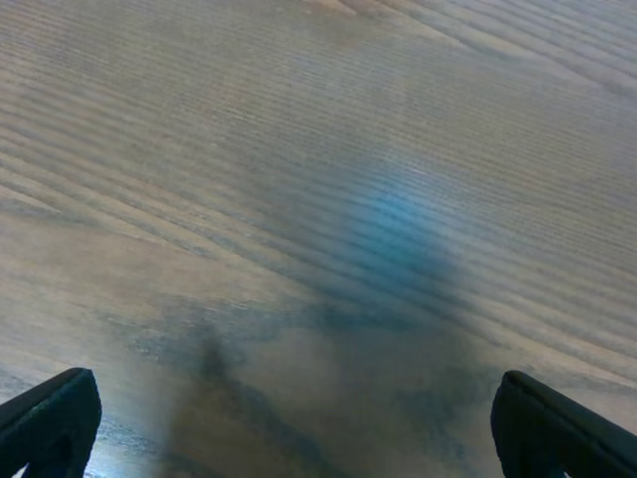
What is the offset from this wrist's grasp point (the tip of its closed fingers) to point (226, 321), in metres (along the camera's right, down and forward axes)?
(-0.031, 0.000, 0.077)

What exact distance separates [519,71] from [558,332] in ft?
0.52

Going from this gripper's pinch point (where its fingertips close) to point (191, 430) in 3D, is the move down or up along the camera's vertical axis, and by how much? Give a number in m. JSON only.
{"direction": "down", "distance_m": 0.036}

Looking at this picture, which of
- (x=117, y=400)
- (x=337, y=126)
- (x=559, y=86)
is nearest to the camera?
(x=117, y=400)

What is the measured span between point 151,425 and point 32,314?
0.06m

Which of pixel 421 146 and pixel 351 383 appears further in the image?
pixel 421 146

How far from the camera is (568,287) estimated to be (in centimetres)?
20.8

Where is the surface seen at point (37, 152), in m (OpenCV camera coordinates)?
(-0.128, -0.040, 0.187)

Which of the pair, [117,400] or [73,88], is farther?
[73,88]

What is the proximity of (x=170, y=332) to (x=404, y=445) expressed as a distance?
100mm

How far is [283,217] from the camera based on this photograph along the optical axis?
0.20 meters

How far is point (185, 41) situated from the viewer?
22.9cm

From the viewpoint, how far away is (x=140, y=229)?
0.596ft

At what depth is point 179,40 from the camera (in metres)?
0.23

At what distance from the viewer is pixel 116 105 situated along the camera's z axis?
0.20m

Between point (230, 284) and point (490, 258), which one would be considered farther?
point (490, 258)

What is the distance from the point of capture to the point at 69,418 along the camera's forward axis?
82 mm

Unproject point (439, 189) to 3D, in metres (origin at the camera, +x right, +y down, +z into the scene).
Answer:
(0.060, -0.025, 0.219)

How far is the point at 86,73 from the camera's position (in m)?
0.21

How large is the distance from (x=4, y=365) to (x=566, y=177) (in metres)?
0.27

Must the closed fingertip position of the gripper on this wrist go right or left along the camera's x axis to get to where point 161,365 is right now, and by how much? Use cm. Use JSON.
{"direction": "left", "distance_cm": 5.3}

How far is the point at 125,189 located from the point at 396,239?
0.12m

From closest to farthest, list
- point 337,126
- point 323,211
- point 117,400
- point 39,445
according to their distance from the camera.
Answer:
point 39,445 < point 117,400 < point 323,211 < point 337,126

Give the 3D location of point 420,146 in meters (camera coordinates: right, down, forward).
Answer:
(0.052, -0.048, 0.228)

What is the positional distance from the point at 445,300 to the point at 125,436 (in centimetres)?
14.0

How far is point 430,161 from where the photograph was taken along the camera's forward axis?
22.5cm

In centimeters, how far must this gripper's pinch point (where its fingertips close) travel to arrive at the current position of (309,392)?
7.7
